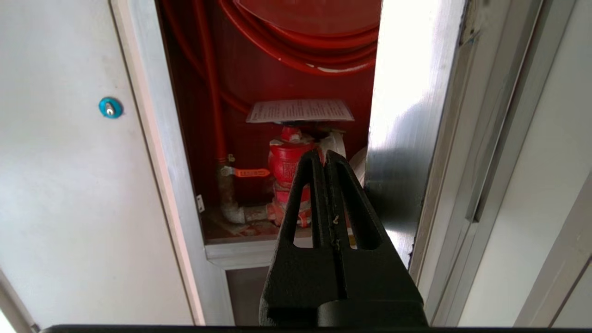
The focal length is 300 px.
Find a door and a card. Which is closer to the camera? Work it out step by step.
Door: pixel (553, 148), depth ≈ 52.1 cm
Card: pixel (299, 110), depth ≈ 59.0 cm
Comparison: 52.1 < 59.0
Closer to the camera: door
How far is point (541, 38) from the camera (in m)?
0.495
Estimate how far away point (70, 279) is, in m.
0.908
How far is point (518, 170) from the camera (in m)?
0.600
